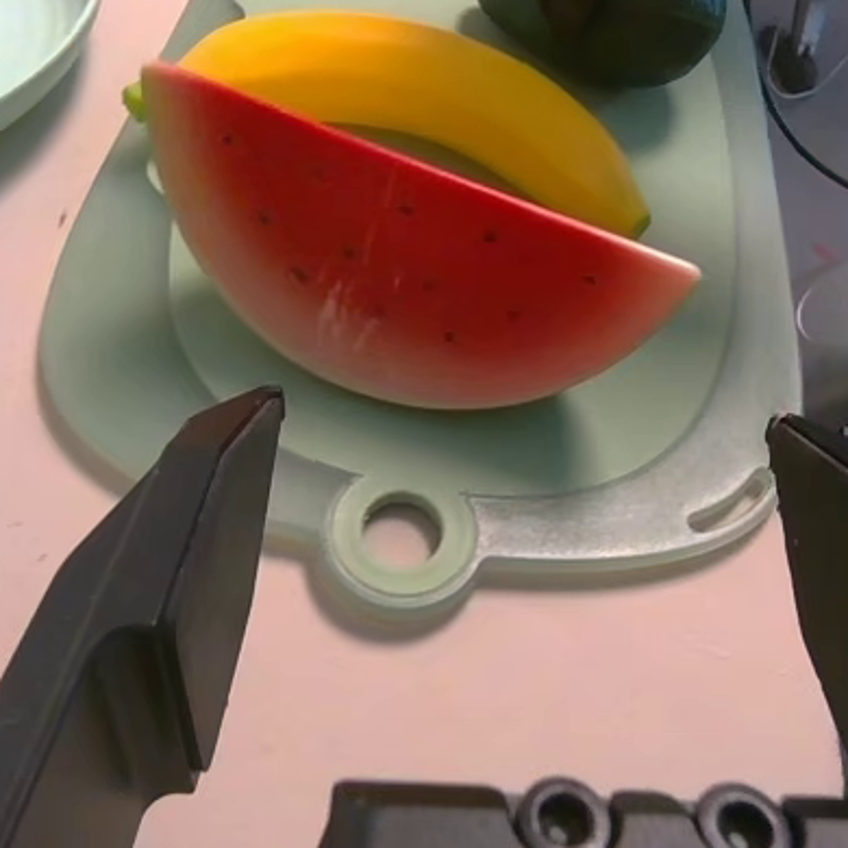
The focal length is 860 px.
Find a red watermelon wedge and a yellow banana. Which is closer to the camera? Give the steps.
Red watermelon wedge: pixel (427, 290), depth: about 18.5 cm
Yellow banana: pixel (331, 66), depth: about 26.5 cm
Compare the depths: 18.5 < 26.5
Closer to the camera: red watermelon wedge
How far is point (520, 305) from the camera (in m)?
0.18
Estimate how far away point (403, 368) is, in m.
0.19
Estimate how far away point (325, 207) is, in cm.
18.2
